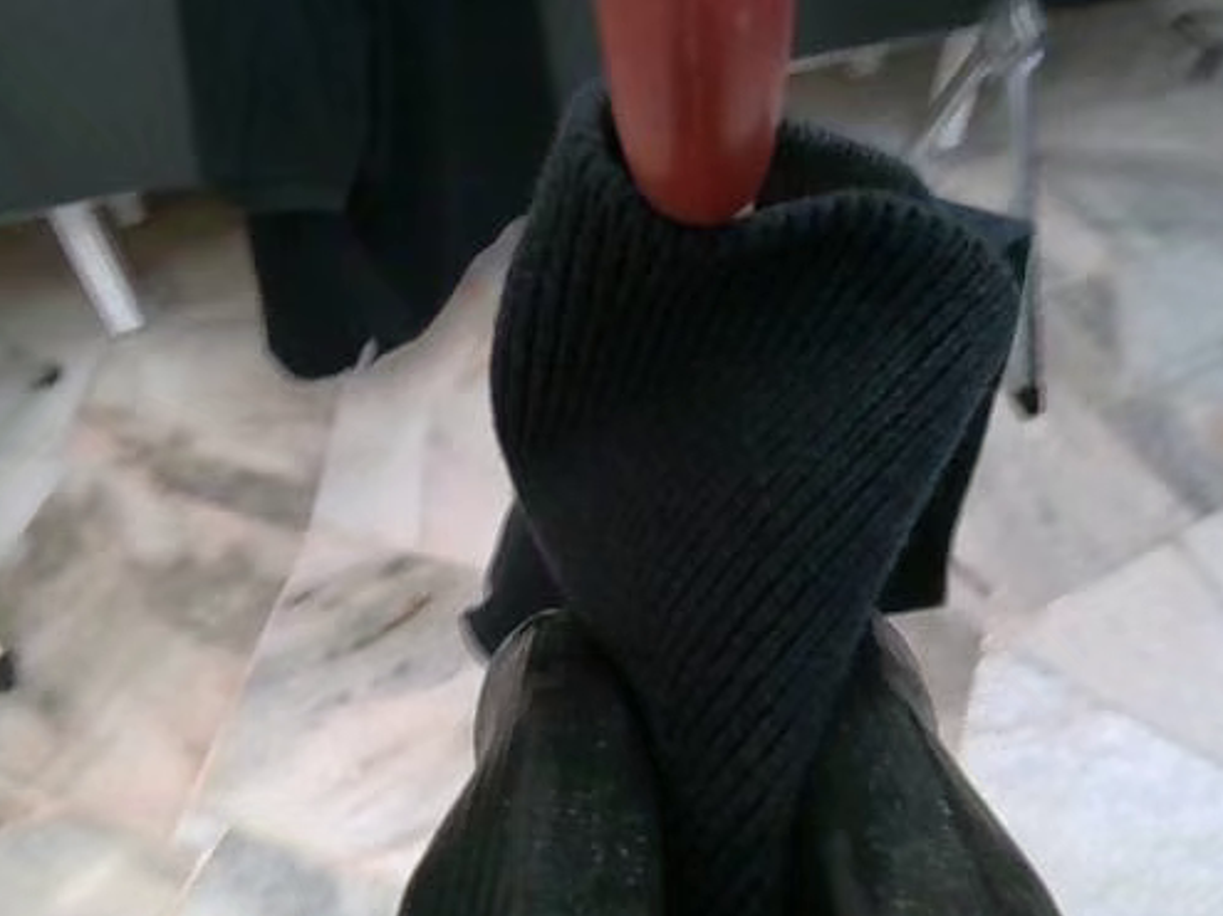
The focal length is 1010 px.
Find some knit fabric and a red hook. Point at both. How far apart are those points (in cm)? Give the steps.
Knit fabric: pixel (761, 419), depth ≈ 6.7 cm
Red hook: pixel (699, 100), depth ≈ 5.8 cm
Gap across the image ≈ 1.8 cm
Depth gap = 6.7 - 5.8 = 0.9 cm
Straight-line distance = sqrt(gap across the image^2 + depth gap^2) = sqrt(1.8^2 + 0.9^2) = 2.0 cm
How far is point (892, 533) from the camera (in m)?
0.07
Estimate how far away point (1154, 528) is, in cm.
97.4
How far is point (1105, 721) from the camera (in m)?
0.86
